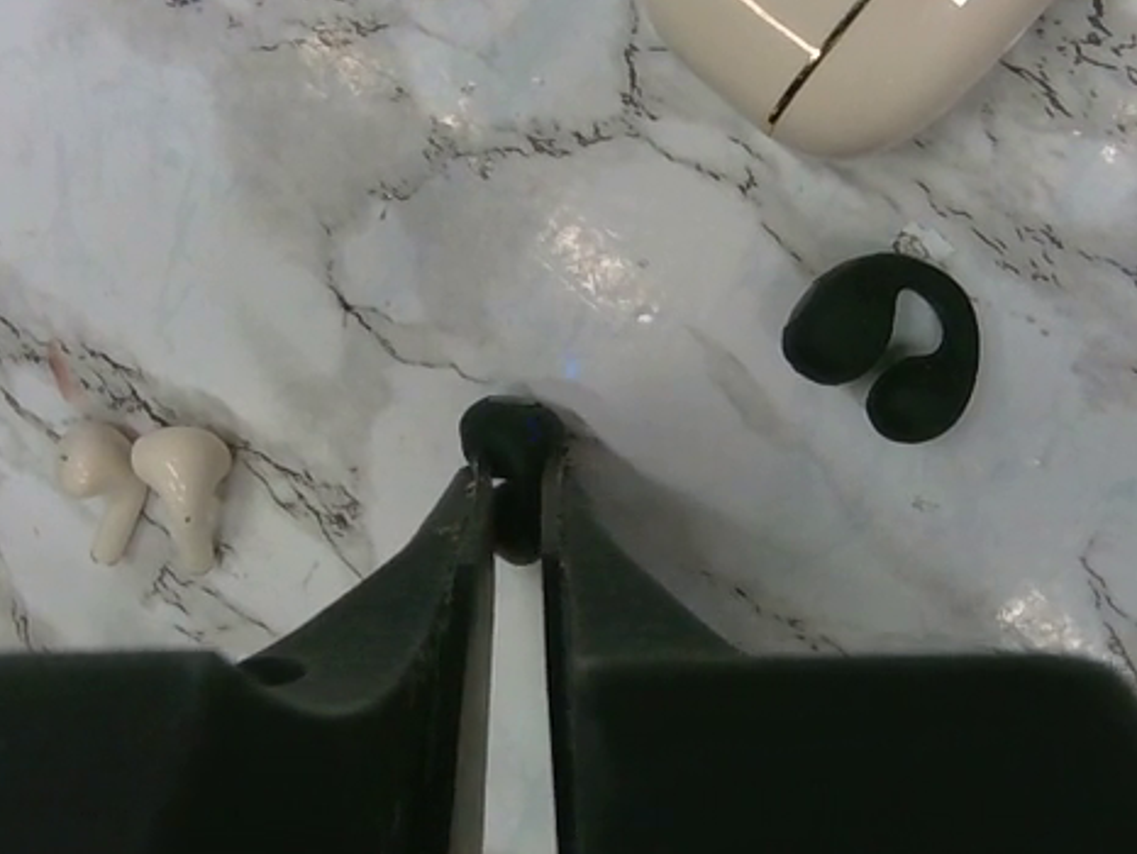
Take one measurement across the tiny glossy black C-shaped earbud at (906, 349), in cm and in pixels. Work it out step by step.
Physical size ≈ 2.6 cm
Opposite edges: (818, 282), (970, 398)
Apparent size = √((970 − 818)² + (398 − 282)²) = 191 px
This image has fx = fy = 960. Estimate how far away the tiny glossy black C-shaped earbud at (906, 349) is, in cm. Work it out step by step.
Depth = focal length × physical size / apparent size = 960 × 2.6 / 191 = 13.1 cm
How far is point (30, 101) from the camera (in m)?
0.178
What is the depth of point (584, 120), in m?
0.144
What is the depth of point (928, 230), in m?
0.132
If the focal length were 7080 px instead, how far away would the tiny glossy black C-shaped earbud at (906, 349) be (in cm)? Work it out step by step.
Depth = focal length × physical size / apparent size = 7080 × 2.6 / 191 = 96.4 cm
